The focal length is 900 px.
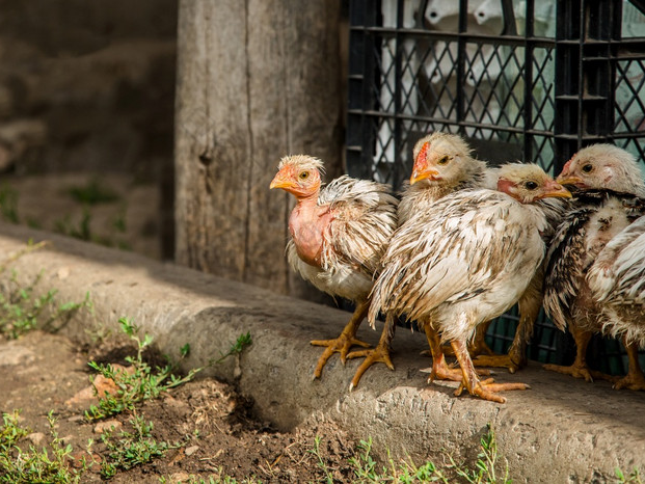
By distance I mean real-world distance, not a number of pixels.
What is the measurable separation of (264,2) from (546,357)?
229cm

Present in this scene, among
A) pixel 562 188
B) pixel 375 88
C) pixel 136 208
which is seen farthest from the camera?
pixel 136 208

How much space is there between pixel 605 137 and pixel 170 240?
165 inches

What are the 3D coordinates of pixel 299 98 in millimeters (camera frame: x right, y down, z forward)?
(-122, -768, 4792)

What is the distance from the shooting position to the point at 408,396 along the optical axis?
3.36 metres

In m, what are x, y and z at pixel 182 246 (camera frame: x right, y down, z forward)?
(-0.82, 0.03, 5.23)

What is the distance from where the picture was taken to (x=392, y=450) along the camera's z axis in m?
3.38

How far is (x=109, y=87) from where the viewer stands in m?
8.55

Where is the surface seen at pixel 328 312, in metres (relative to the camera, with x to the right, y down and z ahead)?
(0.03, 0.35, 4.43)

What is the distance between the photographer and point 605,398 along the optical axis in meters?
3.17

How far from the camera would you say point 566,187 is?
11.7 ft

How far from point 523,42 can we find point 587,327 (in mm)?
1276

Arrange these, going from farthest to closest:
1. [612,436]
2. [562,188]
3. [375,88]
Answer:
[375,88], [562,188], [612,436]

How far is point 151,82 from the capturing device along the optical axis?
28.2 ft

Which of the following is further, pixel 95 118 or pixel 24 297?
pixel 95 118

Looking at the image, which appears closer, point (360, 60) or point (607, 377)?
point (607, 377)

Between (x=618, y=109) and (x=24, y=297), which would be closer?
(x=618, y=109)

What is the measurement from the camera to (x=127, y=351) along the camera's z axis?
4557mm

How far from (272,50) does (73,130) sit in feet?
14.7

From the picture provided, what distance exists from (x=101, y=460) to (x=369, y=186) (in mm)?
1589

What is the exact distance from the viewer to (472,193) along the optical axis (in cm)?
333

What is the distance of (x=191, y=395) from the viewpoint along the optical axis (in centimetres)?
408

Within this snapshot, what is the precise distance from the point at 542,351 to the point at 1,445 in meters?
2.35
